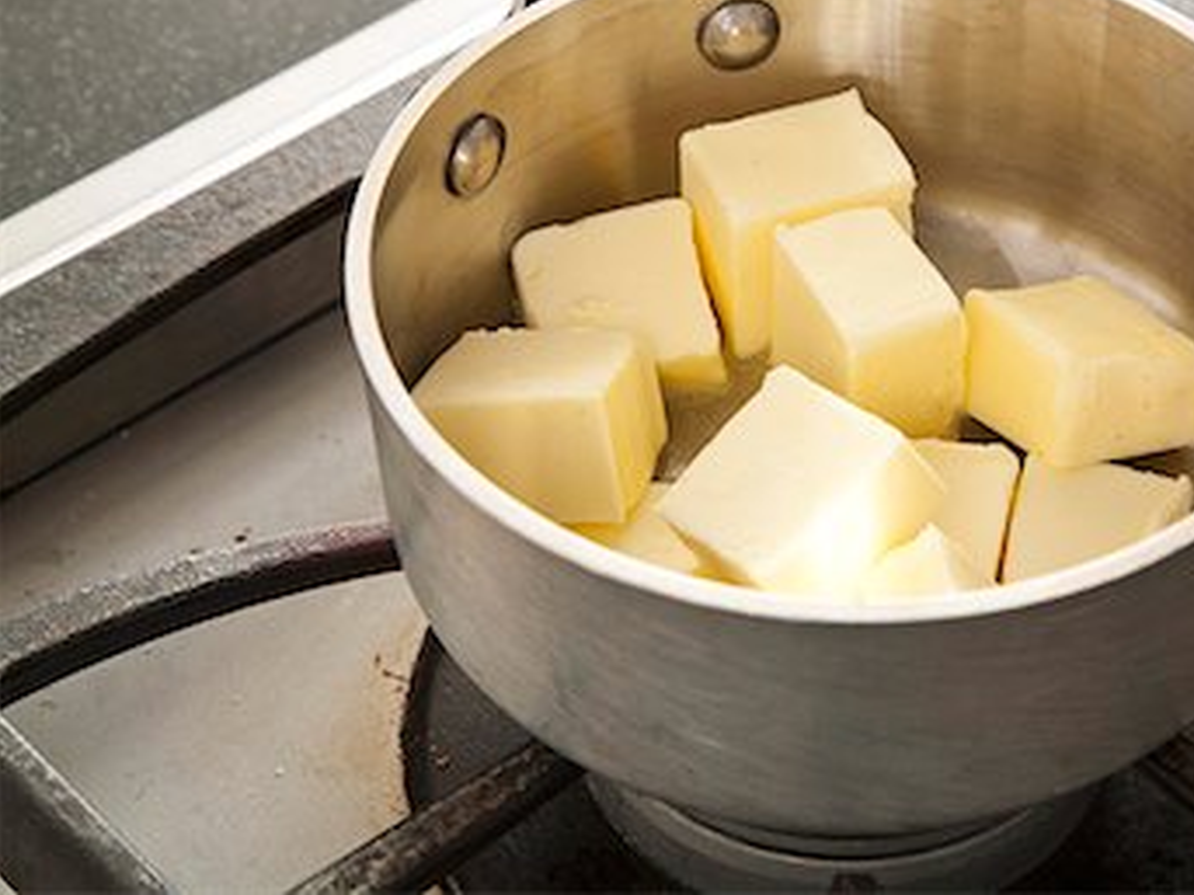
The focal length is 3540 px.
How far is the pale butter cube located at (802,492) away from the pot rim located at (812,607)? Measure in millimetres. Just the number.
Answer: 62
Is the width of the pale butter cube located at (802,492) above 20 mm? Yes or no?
Answer: Yes
What's the depth to the pot rim? Measure in millimetres. Just the number.
Answer: 492
